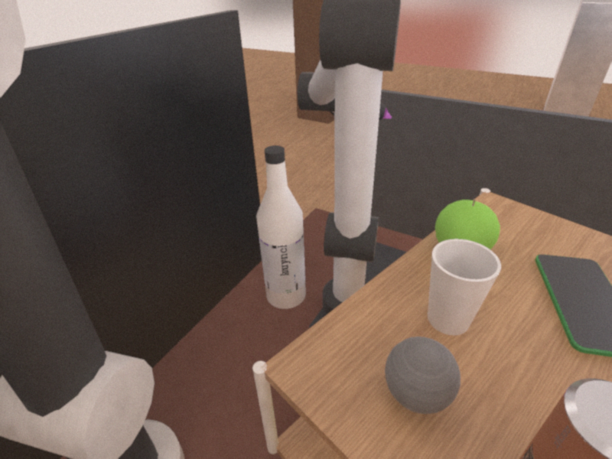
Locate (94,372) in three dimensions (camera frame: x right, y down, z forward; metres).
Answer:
(-0.186, 0.126, 0.332)

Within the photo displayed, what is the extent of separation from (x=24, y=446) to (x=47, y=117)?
0.568m

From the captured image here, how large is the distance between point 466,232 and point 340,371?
24.1 centimetres

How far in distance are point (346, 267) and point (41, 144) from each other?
0.493 meters

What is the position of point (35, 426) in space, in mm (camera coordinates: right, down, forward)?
(-230, 168, 321)

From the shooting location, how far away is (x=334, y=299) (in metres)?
0.670

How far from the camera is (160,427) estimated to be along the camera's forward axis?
1.628ft

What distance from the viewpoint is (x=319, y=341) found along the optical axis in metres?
0.421

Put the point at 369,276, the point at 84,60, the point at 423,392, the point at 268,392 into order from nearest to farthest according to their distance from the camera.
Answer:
the point at 423,392, the point at 268,392, the point at 84,60, the point at 369,276

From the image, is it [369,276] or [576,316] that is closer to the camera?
[576,316]

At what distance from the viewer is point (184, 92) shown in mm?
747

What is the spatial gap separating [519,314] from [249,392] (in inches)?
15.31

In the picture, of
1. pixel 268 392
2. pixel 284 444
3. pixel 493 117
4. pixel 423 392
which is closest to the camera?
pixel 423 392

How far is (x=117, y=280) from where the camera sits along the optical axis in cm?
73.4

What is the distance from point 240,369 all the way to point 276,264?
0.580 ft

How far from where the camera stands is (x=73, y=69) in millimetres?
558

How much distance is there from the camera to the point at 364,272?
63.7 centimetres

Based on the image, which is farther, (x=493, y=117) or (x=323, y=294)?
(x=493, y=117)

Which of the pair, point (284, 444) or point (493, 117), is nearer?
point (284, 444)

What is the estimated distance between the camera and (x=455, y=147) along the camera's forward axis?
3.386 ft

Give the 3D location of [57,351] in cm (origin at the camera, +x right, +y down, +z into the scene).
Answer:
(-19.4, 9.5, 29.5)

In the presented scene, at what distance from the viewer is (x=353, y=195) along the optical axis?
523mm

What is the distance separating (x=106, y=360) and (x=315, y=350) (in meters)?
0.206
